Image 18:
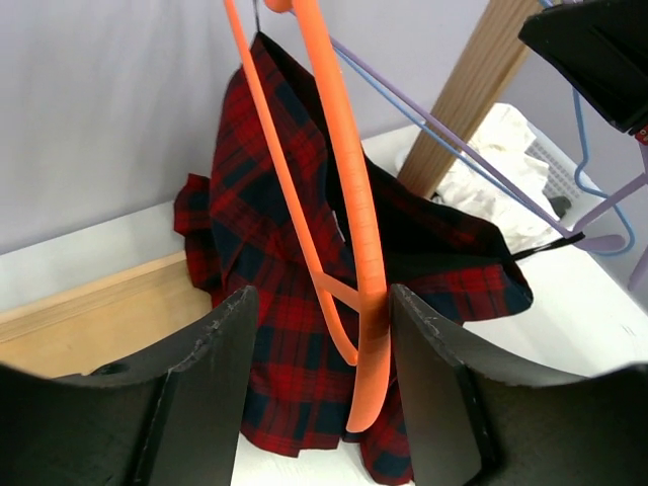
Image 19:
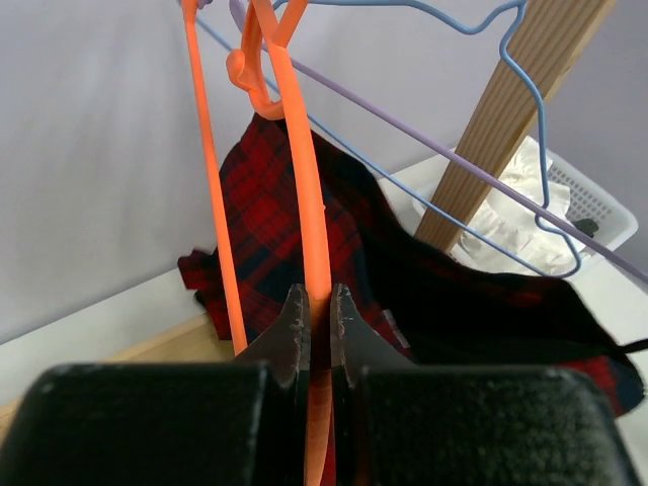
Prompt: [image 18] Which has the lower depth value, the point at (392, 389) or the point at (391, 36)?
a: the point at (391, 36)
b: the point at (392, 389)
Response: b

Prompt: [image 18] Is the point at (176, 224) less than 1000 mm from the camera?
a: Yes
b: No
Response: a

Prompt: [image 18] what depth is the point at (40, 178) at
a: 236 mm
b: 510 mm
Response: b

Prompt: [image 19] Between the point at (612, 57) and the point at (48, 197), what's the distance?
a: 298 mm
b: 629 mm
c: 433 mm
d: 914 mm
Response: d

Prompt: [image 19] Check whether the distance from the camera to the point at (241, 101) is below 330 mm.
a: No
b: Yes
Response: a

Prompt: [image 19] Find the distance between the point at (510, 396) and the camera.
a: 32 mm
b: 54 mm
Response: a

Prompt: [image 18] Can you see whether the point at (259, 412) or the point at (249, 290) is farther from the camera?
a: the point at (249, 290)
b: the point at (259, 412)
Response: b

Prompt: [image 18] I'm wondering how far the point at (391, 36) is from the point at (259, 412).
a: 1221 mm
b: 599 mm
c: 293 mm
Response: b

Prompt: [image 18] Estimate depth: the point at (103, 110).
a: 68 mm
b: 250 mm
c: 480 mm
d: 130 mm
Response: c

